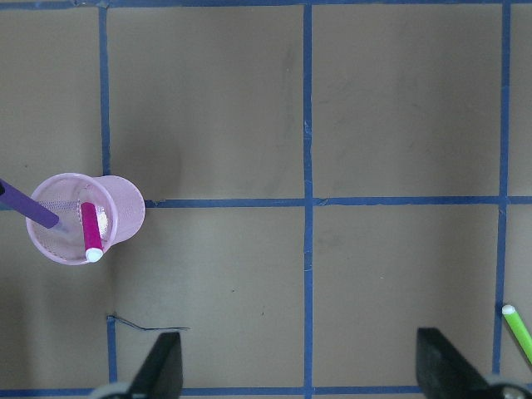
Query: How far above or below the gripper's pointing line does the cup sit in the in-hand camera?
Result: 0.5 inches up
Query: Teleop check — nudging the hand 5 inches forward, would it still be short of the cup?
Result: Yes
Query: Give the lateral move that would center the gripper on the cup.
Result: 6.4 inches to the left
